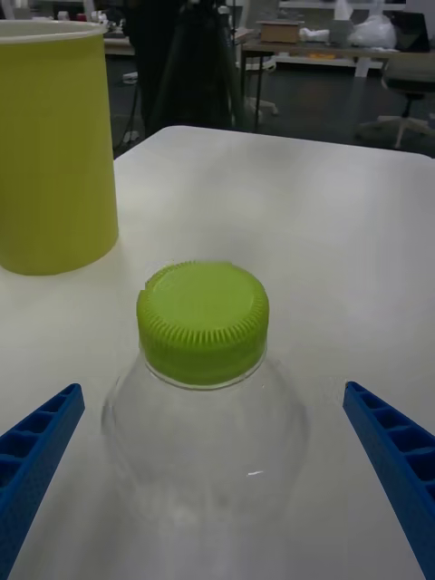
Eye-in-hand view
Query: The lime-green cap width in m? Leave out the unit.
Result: 0.029
